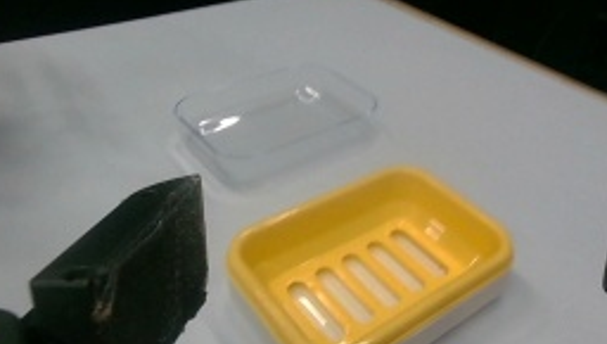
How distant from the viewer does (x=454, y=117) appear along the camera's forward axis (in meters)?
0.42

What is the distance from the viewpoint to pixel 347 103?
43.9 cm

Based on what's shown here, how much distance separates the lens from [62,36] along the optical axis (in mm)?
556

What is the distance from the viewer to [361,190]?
29.3 cm

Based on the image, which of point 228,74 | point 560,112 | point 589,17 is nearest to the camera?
point 560,112

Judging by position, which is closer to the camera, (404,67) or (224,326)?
(224,326)

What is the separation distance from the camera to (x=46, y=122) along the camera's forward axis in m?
0.42

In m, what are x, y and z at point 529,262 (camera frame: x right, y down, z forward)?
(0.132, 0.053, 0.288)

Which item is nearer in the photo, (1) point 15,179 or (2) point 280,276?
(2) point 280,276

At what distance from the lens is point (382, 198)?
30.2cm

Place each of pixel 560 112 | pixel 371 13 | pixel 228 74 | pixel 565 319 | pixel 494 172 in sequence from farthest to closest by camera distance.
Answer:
1. pixel 371 13
2. pixel 228 74
3. pixel 560 112
4. pixel 494 172
5. pixel 565 319

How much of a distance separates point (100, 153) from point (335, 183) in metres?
0.17

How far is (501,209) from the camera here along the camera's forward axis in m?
0.33

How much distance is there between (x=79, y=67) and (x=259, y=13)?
8.45 inches

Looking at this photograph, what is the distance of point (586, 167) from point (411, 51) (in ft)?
0.75

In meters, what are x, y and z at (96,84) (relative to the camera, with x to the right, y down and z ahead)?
(-0.179, -0.076, 0.470)

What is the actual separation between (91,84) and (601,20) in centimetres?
166.4

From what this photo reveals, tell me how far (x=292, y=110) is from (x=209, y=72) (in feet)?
0.34

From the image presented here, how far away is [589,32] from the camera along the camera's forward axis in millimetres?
1627

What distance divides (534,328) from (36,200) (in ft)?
1.00

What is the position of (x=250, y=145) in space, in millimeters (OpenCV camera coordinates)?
(-38, -19, 391)

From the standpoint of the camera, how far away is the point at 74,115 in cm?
42.8

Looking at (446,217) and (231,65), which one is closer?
(446,217)
